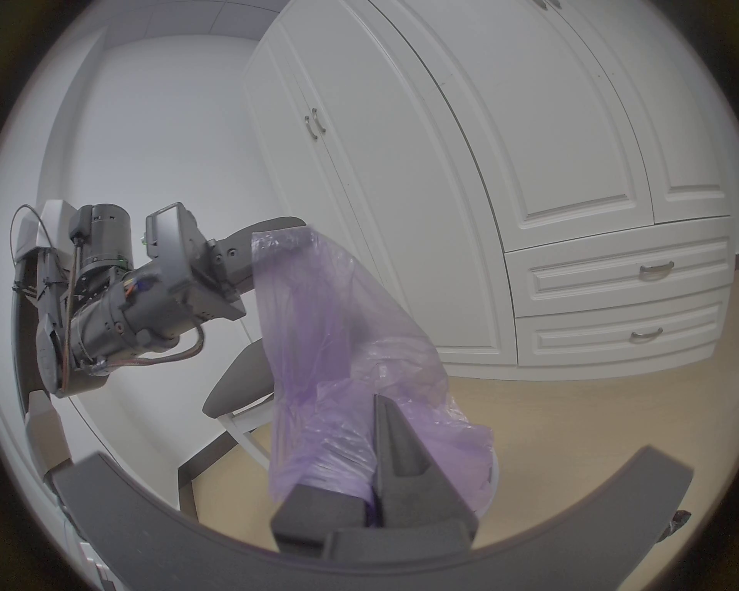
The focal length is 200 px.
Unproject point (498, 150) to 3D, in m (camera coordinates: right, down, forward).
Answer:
(0.284, -0.320, 0.332)

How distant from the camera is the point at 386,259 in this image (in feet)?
2.15

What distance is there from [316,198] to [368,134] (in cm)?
31.9

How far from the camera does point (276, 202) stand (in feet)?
2.86

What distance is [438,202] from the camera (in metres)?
0.47

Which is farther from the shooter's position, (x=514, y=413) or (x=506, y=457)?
(x=514, y=413)

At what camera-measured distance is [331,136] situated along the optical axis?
21.45 inches

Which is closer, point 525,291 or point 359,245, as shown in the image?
point 525,291

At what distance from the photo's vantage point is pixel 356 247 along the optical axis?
2.314 feet

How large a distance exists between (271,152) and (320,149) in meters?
0.35

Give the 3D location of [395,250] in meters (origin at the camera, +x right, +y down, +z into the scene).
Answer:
(0.081, -0.144, 0.619)

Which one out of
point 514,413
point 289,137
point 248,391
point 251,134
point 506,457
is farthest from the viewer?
point 251,134

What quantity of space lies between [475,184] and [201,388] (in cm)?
123.8

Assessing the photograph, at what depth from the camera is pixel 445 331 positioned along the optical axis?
643 millimetres

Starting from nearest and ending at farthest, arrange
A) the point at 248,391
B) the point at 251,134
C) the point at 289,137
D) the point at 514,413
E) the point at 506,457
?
the point at 248,391 < the point at 506,457 < the point at 514,413 < the point at 289,137 < the point at 251,134

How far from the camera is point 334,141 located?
1.807ft

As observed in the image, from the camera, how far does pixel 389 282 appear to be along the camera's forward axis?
2.259 feet

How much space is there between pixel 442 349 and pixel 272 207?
0.98 meters

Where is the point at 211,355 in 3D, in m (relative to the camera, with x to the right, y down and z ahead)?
(-0.720, 0.270, 0.737)

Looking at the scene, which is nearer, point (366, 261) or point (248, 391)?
point (248, 391)

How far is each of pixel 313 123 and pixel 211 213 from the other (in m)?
0.57

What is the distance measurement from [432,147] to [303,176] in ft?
1.70

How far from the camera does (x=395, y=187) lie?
0.52 metres
